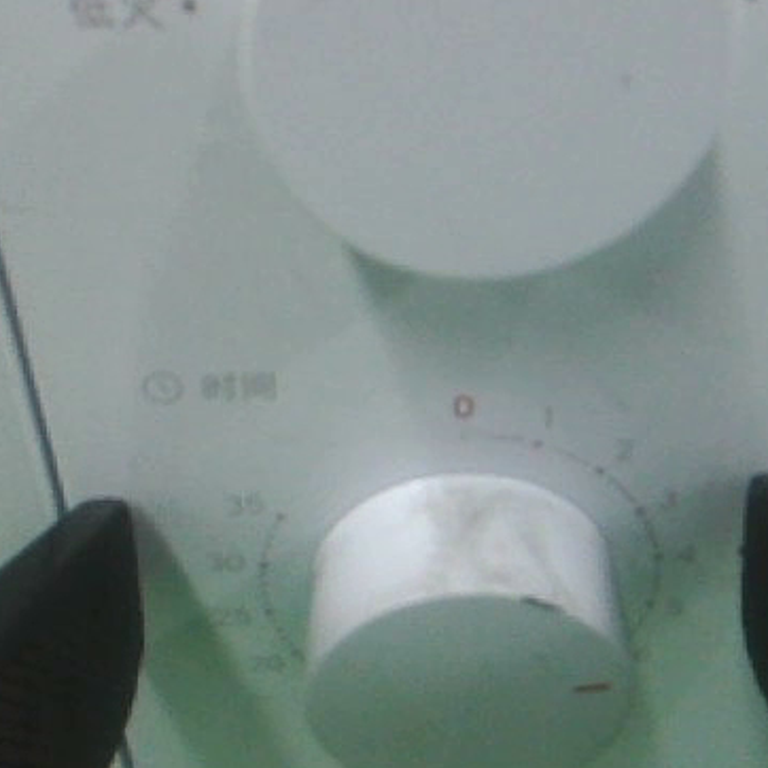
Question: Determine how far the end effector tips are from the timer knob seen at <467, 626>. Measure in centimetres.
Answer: 1.1 cm

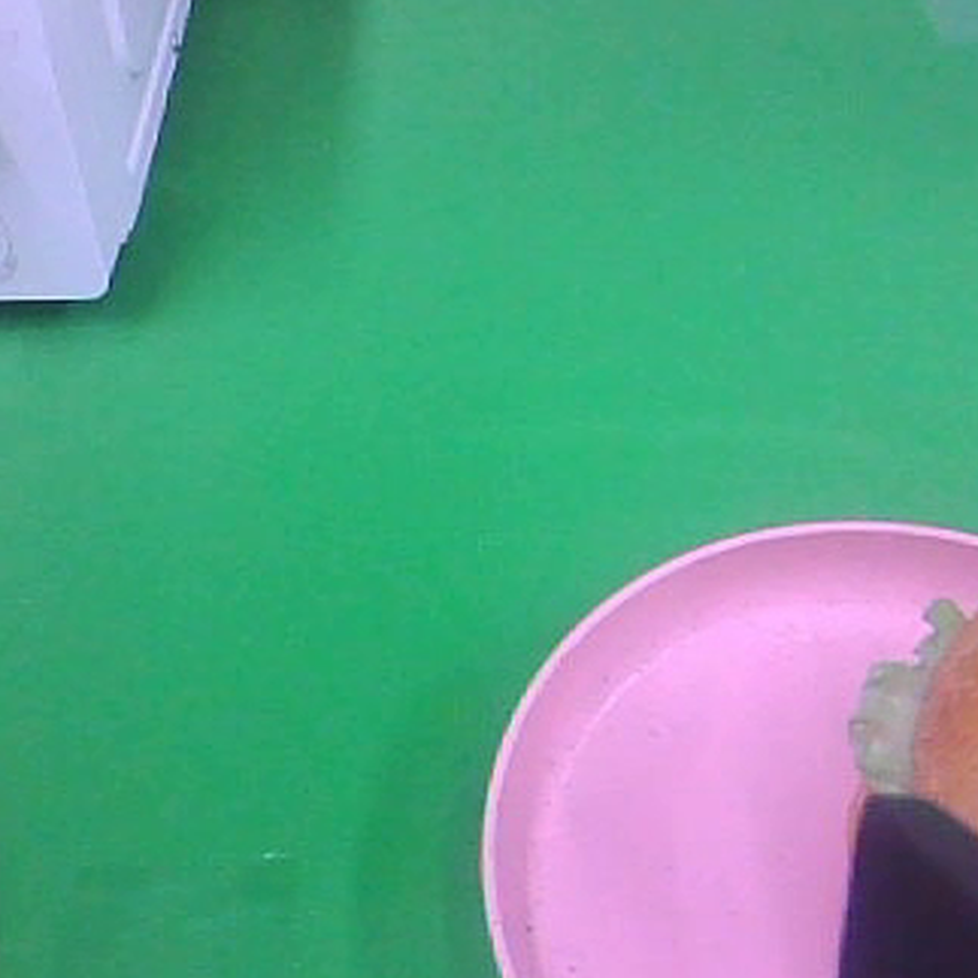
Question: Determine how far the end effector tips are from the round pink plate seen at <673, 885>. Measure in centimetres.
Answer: 22.7 cm

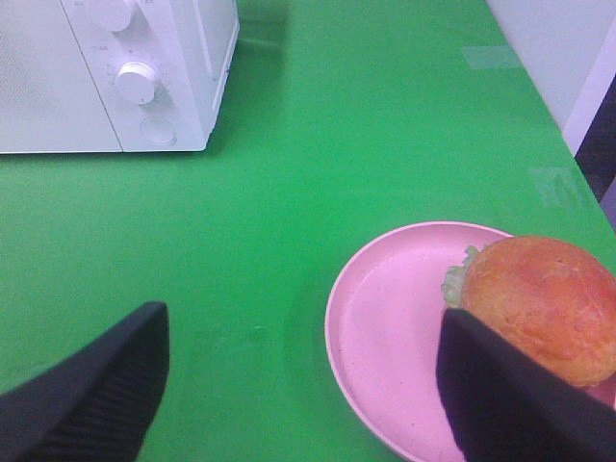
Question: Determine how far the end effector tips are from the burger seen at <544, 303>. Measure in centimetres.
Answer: 17.3 cm

